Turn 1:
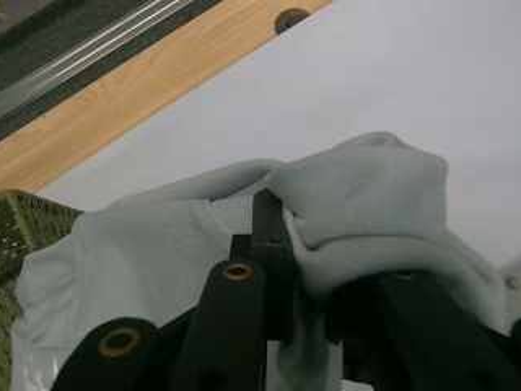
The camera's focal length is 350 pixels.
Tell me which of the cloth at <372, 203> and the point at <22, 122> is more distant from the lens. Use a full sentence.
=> Of the cloth at <372, 203> and the point at <22, 122>, the one farther from the camera is the point at <22, 122>.
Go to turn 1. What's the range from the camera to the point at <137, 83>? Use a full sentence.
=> Looking through the camera, the point at <137, 83> is about 0.438m away.
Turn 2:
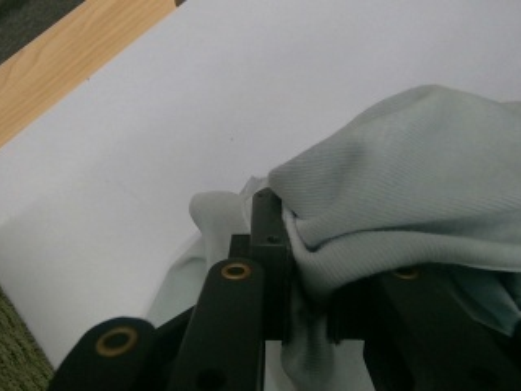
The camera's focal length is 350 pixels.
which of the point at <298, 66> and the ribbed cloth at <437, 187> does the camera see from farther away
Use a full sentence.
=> In terms of distance to the camera, between the point at <298, 66> and the ribbed cloth at <437, 187> the larger belongs to the point at <298, 66>.
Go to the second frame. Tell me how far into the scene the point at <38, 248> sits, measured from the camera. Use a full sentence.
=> The picture puts the point at <38, 248> at a depth of 0.308m.
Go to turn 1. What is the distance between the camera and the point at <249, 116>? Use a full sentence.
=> The point at <249, 116> sits 0.394m from the camera.
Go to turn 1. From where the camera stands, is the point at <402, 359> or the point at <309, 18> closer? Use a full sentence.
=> Of the two, the point at <402, 359> and the point at <309, 18>, the one nearest the camera is the point at <402, 359>.
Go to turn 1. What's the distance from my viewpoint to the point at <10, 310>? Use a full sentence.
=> By my estimate, the point at <10, 310> is 0.363m from the camera.
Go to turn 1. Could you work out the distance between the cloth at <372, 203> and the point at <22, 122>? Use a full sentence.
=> The point at <22, 122> lies at a distance from the cloth at <372, 203> of about 1.341m.
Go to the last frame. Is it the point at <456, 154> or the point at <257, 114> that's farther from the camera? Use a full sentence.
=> Of the point at <456, 154> and the point at <257, 114>, the camera is farther from the point at <257, 114>.
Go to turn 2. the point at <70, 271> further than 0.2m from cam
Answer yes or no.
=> yes
